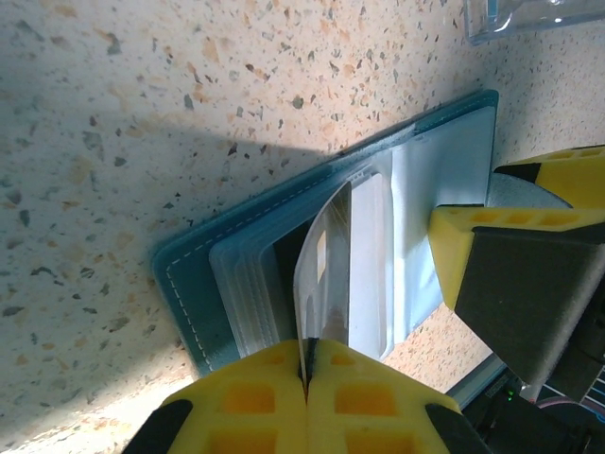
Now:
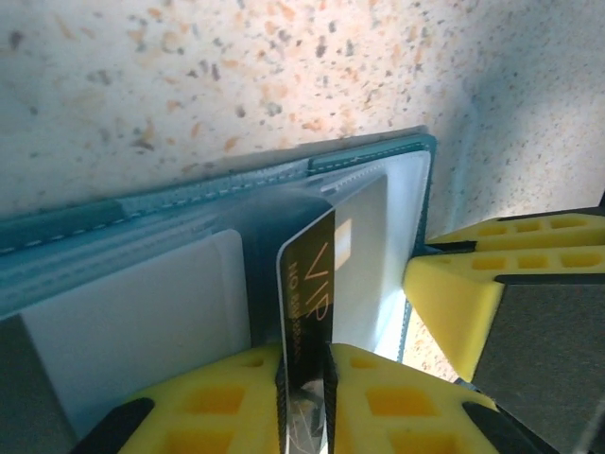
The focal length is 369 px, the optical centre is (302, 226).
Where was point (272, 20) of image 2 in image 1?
[407, 89]
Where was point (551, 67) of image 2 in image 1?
[557, 122]
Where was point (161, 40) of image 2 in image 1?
[361, 99]
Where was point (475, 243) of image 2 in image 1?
moved
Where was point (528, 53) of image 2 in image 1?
[542, 111]
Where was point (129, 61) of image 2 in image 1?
[347, 109]
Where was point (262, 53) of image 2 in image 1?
[399, 107]
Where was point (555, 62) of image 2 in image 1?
[560, 119]
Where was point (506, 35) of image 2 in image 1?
[528, 99]
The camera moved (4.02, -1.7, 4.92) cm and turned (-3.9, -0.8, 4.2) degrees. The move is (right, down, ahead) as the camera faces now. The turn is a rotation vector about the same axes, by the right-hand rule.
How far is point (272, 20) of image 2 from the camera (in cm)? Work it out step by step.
Match in image 1: (407, 89)
Lens distortion: small
Without the rotation = (407, 89) rotated by (3.9, 0.8, -4.2) degrees = (404, 51)
Shift in x = 404 - 272 = 132 px
Pixels from centre = 404 - 302 = 102 px
Depth = (focal length * move right - pixels from centre * move ahead) / shift = (369 * 4.02 - 102 * 4.92) / 132 = (1483.38 - 501.84) / 132 = 981.54 / 132 = 7.4 cm
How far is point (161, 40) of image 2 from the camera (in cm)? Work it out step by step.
Match in image 1: (361, 99)
Lens distortion: small
Without the rotation = (361, 99) rotated by (3.9, 0.8, -4.2) degrees = (357, 66)
Shift in x = 357 - 161 = 196 px
Pixels from centre = 357 - 302 = 55 px
Depth = (focal length * move right - pixels from centre * move ahead) / shift = (369 * 4.02 - 55 * 4.92) / 196 = (1483.38 - 270.6) / 196 = 1212.78 / 196 = 6.2 cm
